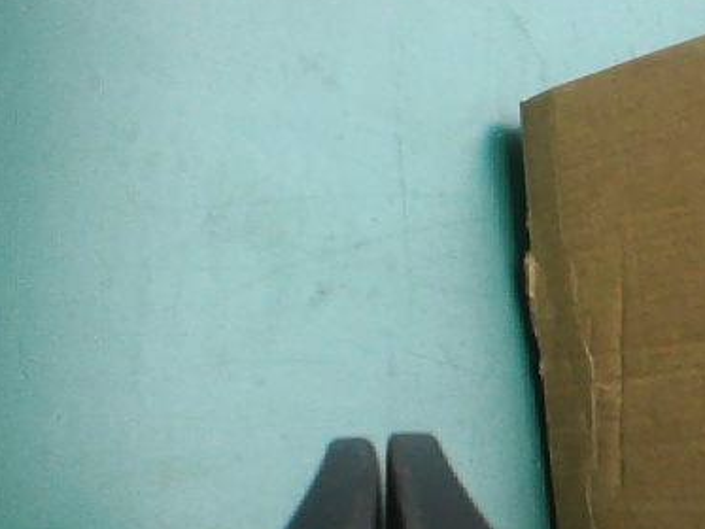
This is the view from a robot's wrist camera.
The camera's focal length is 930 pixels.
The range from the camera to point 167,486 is 28.0 cm.
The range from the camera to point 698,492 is 27.6 cm.
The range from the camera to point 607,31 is 39.6 cm.
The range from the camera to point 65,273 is 28.8 cm.
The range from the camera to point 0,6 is 30.5 cm.
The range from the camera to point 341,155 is 33.3 cm.
